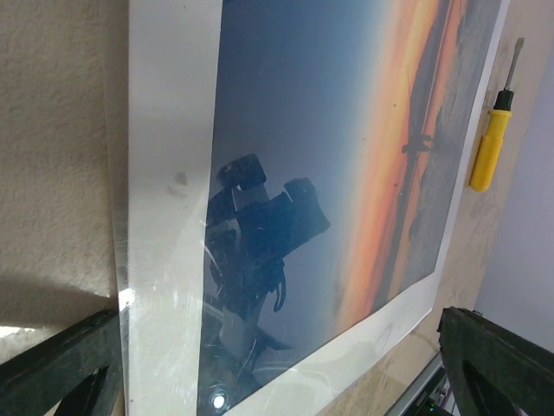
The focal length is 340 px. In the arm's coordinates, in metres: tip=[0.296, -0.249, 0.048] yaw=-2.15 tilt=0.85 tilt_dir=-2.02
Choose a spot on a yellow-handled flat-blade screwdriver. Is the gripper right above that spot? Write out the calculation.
Yellow-handled flat-blade screwdriver: at (500, 113)
Spot straight below the gripper: (212, 287)
Error right in the image ≈ 0.341 m
Error up in the image ≈ 0.036 m
Image right, in the arm's axes = (cos(yaw), sin(yaw)) = (cos(-2.15), sin(-2.15)) = (-0.547, -0.837)
Image up, in the arm's axes = (-sin(yaw), cos(yaw)) = (0.837, -0.547)
Move = error right × image right + error up × image up = 0.341 × (-0.547, -0.837) + 0.036 × (0.837, -0.547) = (-0.156, -0.305) m
Target = tip + move = (0.296, -0.249) + (-0.156, -0.305) = (0.140, -0.554) m
Distance to move = √((-0.156)² + (-0.305)²) = 0.343 m
Lined up (within 0.02 m)? 0.343 ≥ 0.02, so no
